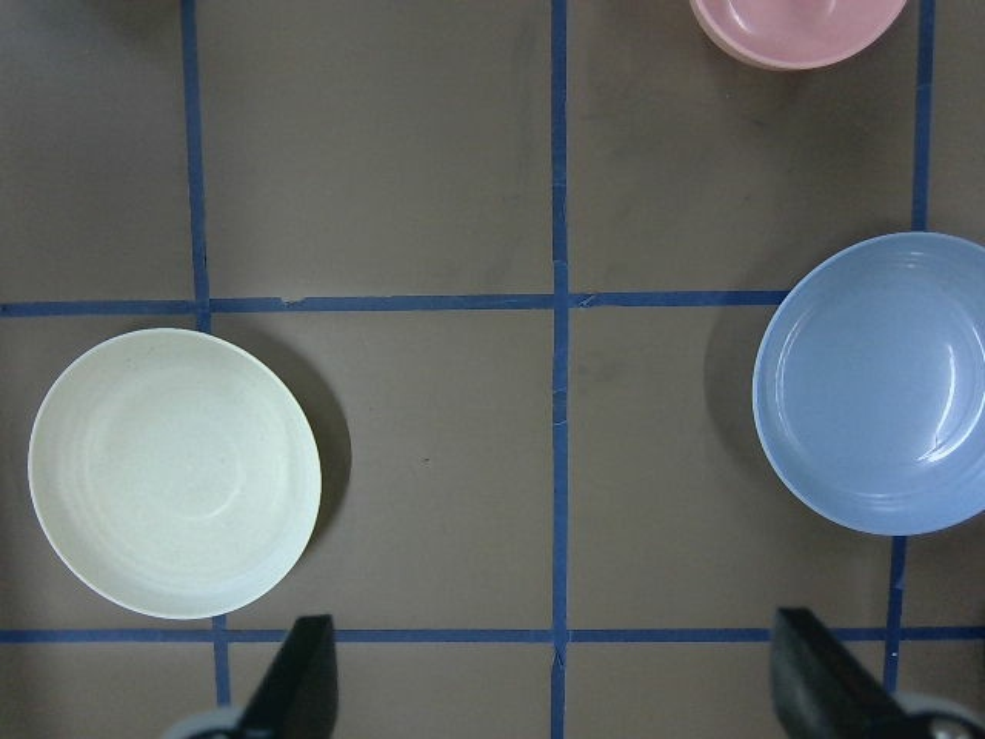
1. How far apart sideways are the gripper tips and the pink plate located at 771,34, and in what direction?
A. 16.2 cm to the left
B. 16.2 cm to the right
B.
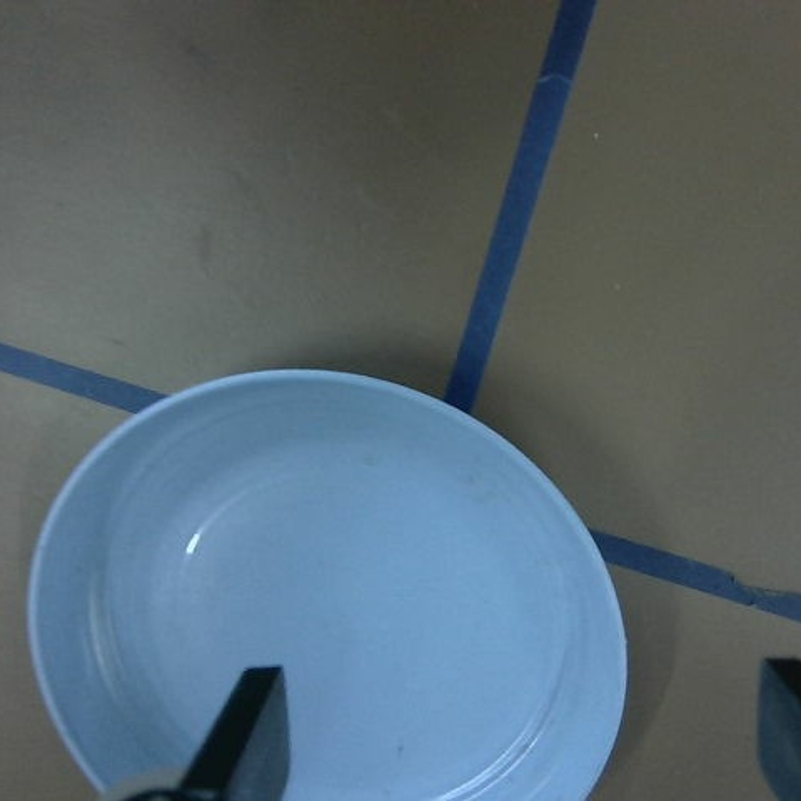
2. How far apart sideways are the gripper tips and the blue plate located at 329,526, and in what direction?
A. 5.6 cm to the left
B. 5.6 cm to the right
A.
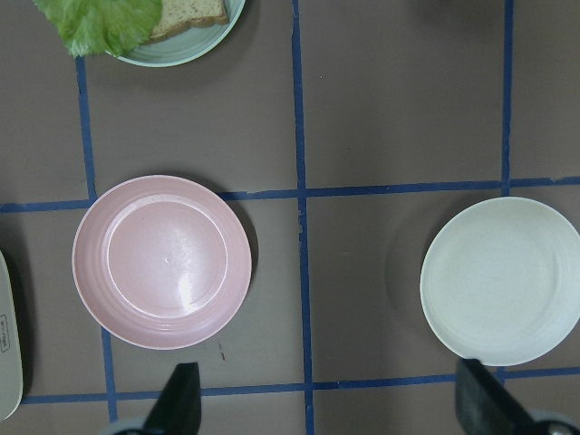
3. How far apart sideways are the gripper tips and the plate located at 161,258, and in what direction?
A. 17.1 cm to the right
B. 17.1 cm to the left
B.
